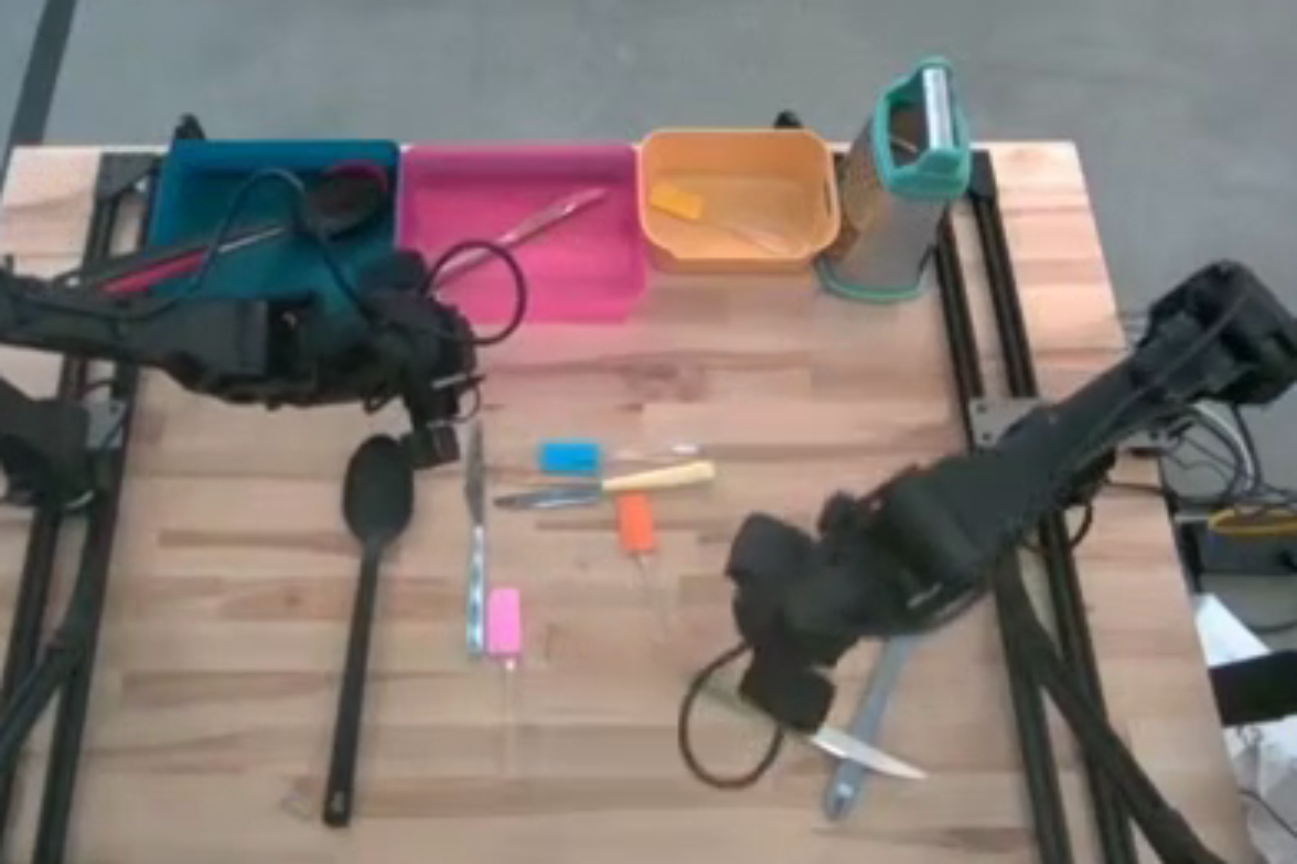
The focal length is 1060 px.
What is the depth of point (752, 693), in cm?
74.5
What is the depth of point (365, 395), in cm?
84.6
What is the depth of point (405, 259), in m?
0.895
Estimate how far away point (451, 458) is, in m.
0.871
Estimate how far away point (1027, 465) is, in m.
0.633
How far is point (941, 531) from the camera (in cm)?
62.7
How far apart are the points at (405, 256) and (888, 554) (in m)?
0.446
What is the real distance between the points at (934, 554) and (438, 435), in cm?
40.1
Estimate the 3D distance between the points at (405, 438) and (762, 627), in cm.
34.6
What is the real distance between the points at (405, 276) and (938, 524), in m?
0.463
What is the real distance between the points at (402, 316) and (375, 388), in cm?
9.8
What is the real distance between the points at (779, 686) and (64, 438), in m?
0.609
